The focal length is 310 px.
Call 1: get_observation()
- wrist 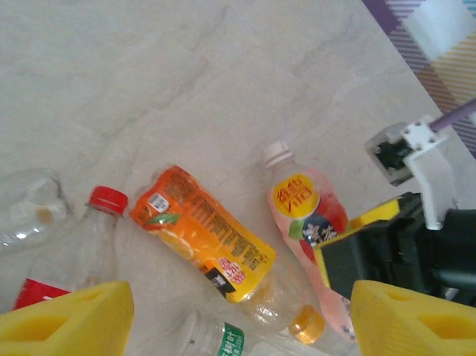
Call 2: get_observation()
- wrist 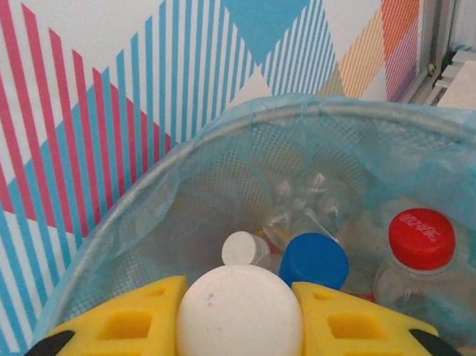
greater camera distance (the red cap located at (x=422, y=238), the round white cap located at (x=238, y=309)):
the red cap
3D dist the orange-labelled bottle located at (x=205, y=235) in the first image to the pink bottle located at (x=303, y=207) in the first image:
9.7 cm
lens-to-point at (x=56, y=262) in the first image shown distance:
22.6 cm
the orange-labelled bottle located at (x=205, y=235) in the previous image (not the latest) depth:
25.3 cm
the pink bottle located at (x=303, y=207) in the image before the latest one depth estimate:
28.8 cm
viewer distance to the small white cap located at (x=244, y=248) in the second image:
22.2 cm
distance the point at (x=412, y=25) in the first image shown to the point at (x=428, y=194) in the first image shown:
46.4 cm
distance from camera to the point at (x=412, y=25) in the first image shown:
53.5 cm
